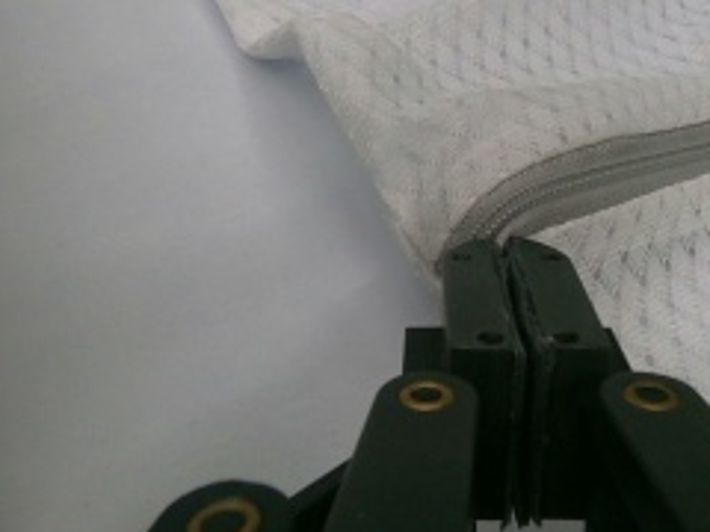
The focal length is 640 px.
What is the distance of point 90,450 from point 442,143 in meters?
0.087

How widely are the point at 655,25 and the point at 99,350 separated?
6.26 inches

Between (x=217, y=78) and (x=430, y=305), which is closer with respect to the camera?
(x=430, y=305)

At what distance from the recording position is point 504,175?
4.60 inches

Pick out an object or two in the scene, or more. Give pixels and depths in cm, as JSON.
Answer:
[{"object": "zipper starts", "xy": [504, 217], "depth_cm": 11.3}]

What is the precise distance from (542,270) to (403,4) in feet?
0.375

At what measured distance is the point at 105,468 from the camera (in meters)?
0.123

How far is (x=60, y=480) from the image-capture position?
0.404ft

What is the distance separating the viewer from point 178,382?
0.130 metres

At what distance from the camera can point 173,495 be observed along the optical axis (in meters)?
0.118

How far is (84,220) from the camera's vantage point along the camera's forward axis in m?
0.154

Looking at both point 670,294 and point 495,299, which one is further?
point 670,294

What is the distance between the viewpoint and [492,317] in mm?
82

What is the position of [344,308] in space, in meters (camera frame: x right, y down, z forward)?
(-0.002, 0.009, 0.132)

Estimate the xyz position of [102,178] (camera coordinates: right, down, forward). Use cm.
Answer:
(-5.9, -2.1, 16.0)

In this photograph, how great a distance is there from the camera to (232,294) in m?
0.138

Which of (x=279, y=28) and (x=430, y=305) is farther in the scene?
(x=279, y=28)

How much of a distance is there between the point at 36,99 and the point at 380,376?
122 millimetres
